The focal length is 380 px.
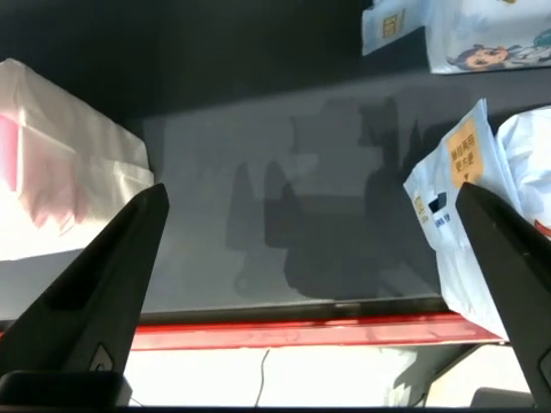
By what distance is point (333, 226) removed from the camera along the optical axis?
0.218 meters

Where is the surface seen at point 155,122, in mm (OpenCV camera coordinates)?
(-82, -58, 262)

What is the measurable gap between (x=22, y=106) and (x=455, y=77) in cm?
22.0

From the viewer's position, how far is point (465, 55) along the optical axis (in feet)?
0.627

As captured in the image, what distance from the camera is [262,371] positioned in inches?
45.75

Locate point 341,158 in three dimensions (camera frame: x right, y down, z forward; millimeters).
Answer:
(40, -28, 224)

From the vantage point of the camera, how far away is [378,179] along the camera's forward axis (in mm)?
217

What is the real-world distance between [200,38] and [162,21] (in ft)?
0.121

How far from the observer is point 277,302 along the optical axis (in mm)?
217

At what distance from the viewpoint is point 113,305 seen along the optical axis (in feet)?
0.306

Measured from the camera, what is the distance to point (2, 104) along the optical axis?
0.537ft

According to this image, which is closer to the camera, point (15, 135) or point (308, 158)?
point (15, 135)

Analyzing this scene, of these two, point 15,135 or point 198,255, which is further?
point 198,255

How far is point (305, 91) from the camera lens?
23.8cm

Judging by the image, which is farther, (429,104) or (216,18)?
(216,18)

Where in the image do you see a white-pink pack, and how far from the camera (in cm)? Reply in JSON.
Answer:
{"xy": [13, 161], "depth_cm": 15.9}

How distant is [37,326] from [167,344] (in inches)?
6.65

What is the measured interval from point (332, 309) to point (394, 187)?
0.078m
